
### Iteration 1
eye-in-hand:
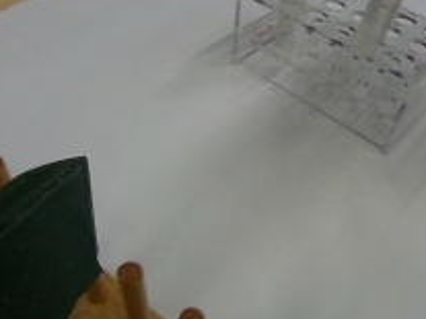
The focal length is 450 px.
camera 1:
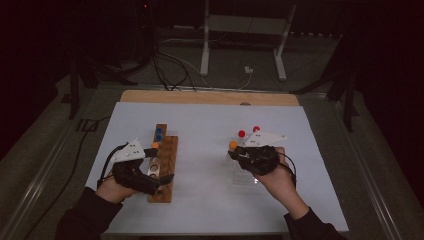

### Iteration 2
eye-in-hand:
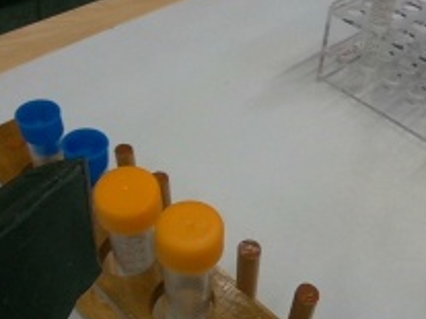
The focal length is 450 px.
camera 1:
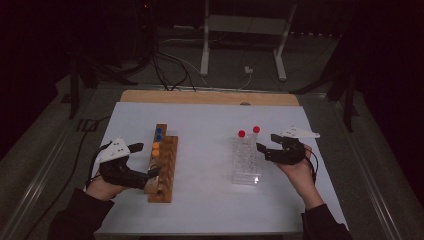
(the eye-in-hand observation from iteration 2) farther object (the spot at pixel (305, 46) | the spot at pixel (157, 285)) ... the spot at pixel (305, 46)
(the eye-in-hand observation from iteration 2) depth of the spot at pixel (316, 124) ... 14.1in
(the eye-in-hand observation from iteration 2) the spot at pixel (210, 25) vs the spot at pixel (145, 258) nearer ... the spot at pixel (145, 258)
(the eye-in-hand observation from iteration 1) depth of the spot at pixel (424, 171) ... 12.2in
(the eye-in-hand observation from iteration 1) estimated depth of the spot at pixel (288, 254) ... 10.5in
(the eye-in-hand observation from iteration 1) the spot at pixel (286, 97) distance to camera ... 14.2in
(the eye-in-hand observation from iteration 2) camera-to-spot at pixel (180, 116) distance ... 14.5in
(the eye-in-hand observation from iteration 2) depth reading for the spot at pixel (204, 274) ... 5.5in
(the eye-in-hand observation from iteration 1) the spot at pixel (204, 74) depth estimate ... 14.8in
